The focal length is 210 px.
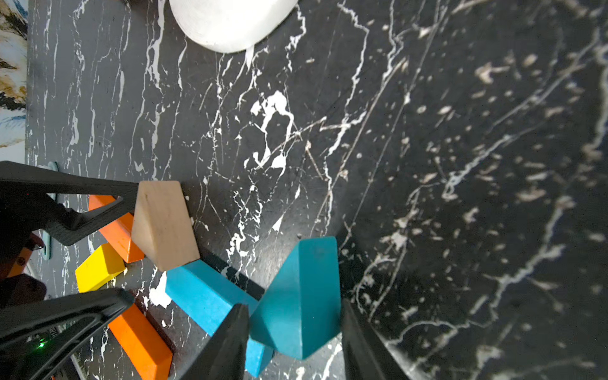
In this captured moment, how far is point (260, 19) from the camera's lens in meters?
0.112

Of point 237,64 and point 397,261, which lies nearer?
point 397,261

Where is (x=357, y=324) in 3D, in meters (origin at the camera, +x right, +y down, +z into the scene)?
(0.022, 0.044, 0.076)

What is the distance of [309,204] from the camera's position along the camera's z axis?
0.113 metres

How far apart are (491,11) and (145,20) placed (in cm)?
23.5

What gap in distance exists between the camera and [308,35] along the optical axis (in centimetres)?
10.9

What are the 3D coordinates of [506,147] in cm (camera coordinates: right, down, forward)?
(7.4, -1.5, 7.5)

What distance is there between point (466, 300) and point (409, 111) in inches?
2.86

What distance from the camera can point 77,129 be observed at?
0.264m

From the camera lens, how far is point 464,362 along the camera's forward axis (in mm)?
83

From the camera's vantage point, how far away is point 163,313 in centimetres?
18.6

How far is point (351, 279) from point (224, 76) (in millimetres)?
137

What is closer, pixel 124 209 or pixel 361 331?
pixel 361 331

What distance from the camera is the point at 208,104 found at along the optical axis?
0.147 meters

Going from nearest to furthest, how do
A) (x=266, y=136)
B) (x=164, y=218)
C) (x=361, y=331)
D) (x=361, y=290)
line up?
1. (x=361, y=331)
2. (x=361, y=290)
3. (x=266, y=136)
4. (x=164, y=218)

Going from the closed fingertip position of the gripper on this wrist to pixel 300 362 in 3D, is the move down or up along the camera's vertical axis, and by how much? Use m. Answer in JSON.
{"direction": "down", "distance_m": 0.038}

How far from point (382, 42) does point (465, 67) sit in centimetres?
3.4

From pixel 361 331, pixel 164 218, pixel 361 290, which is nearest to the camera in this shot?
pixel 361 331

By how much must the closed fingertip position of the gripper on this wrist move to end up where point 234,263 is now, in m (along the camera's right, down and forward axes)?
(-0.041, -0.007, 0.046)

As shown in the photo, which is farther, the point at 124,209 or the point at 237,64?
the point at 124,209

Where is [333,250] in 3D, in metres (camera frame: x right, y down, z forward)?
(0.017, 0.024, 0.094)

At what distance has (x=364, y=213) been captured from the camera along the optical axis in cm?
9.9

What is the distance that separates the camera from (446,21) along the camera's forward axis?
81 mm

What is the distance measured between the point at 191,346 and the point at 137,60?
9.09 inches

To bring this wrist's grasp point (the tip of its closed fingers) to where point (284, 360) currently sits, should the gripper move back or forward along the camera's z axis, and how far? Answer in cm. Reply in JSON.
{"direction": "forward", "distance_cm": 2.9}

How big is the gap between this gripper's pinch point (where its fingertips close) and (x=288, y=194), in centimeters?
5.5

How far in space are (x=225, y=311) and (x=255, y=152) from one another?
88mm
